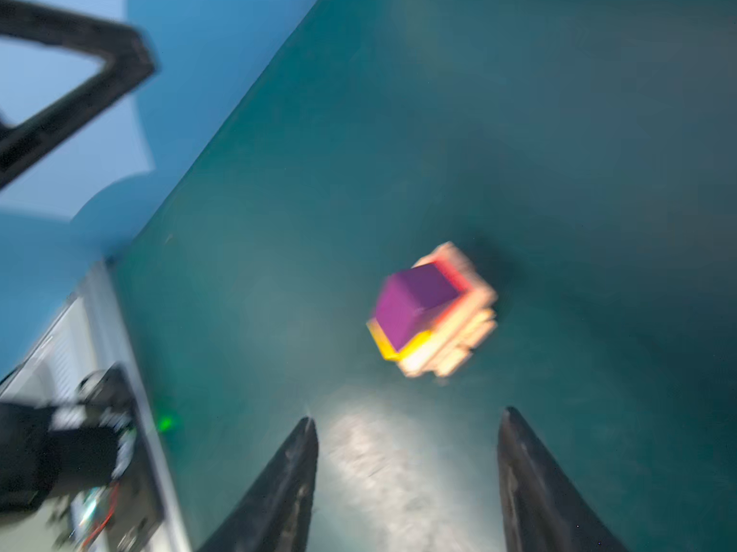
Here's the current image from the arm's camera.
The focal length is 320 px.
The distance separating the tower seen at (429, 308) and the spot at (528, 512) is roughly 0.12 meters.
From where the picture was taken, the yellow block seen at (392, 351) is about 0.21 meters away.
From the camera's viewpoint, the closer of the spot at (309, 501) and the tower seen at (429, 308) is the spot at (309, 501).
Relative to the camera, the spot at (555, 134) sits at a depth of 0.26 meters.
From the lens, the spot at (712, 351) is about 0.18 meters away.
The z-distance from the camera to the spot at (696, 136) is 0.21 meters.
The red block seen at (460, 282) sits 0.21 meters from the camera.
